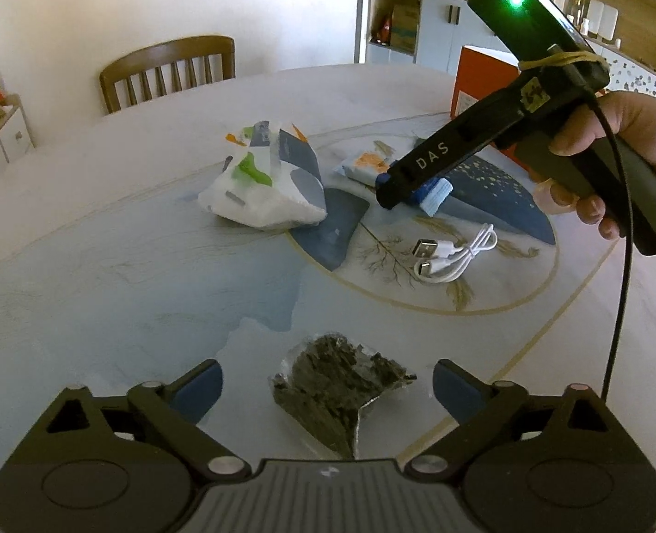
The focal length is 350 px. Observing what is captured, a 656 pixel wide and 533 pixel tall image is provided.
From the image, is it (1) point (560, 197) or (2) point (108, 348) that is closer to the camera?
(2) point (108, 348)

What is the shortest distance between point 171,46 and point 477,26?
1979mm

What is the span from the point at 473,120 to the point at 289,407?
164 millimetres

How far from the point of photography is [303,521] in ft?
0.143

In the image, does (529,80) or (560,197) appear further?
(560,197)

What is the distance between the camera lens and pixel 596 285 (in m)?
0.218

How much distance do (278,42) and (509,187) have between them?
115.1 centimetres

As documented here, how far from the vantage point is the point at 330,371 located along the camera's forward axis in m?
0.142

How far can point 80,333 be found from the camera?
17.5 cm

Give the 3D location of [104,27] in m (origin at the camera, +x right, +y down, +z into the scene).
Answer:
(-0.687, -0.752, 0.705)

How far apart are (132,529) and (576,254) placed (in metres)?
0.323

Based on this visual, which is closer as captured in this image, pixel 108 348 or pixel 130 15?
pixel 108 348

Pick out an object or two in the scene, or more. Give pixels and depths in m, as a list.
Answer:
- round table (100, 259): 0.222 m
- dark crumpled packet (336, 388): 0.136 m
- tissue pack (266, 180): 0.217 m
- biscuit packet (364, 167): 0.285 m
- box (484, 80): 0.344 m
- wooden chair (169, 53): 0.873 m

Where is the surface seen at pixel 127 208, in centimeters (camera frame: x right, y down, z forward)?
(-17.6, -5.3, 26.7)

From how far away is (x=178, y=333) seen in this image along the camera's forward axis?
18.2 centimetres

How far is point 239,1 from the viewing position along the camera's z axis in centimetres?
90.0

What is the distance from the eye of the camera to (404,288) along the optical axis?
210 millimetres

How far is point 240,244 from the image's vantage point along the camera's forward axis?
0.769 ft
